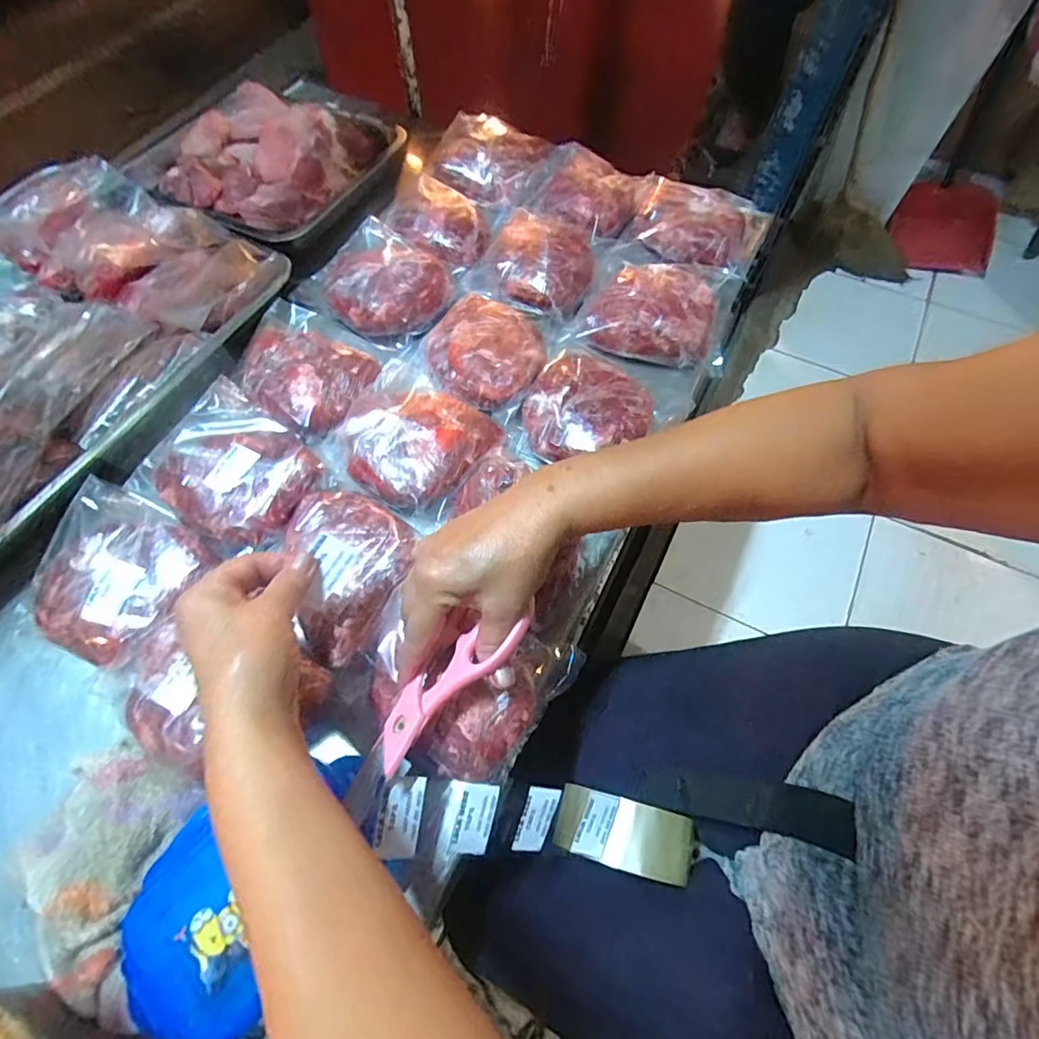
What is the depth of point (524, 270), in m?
0.559
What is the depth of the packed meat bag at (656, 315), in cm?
56.6
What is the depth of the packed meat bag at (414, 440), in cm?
48.5
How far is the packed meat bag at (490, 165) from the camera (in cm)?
68.6
